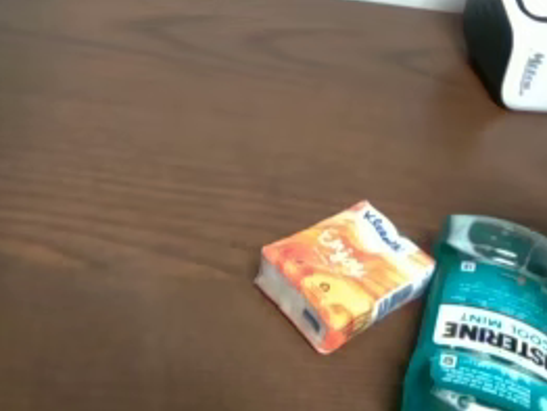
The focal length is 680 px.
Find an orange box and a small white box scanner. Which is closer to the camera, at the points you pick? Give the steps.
Orange box: pixel (343, 270), depth ~ 31.5 cm
Small white box scanner: pixel (543, 40), depth ~ 47.0 cm
Depths: 31.5 < 47.0
Answer: orange box
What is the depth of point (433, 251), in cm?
37.6
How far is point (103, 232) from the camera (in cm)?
34.7
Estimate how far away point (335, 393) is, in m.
0.296
